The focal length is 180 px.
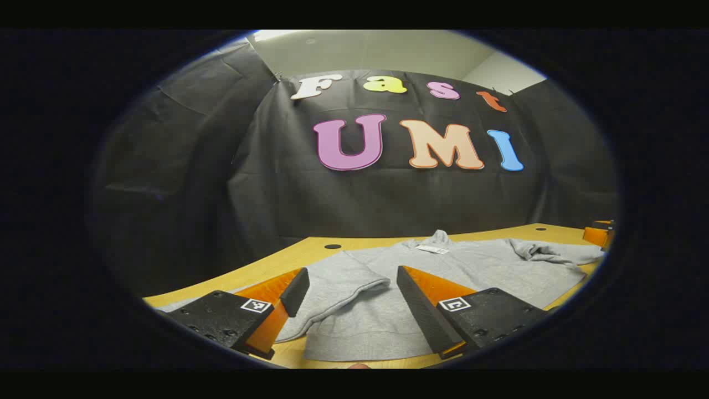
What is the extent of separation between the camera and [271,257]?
399 millimetres

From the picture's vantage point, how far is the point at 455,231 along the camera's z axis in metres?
0.621

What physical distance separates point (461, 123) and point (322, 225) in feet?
2.653

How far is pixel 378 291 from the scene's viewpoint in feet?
0.704

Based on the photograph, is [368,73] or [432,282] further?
[368,73]

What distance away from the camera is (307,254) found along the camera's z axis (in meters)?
0.455

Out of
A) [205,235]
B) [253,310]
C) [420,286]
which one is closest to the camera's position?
[253,310]

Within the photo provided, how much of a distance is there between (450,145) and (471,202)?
0.279 m

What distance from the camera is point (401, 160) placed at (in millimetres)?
632

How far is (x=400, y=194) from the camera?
0.629m

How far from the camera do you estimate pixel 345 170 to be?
25.21 inches

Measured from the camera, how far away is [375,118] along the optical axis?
64.3 cm

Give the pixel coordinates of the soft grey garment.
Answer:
(473, 265)

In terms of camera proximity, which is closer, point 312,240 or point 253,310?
point 253,310

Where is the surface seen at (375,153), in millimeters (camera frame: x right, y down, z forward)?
(79, -213, 637)

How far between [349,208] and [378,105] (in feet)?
1.711

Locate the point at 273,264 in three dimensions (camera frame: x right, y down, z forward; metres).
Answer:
(-0.182, 0.158, 0.352)

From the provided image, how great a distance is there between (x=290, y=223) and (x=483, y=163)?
2.860 feet
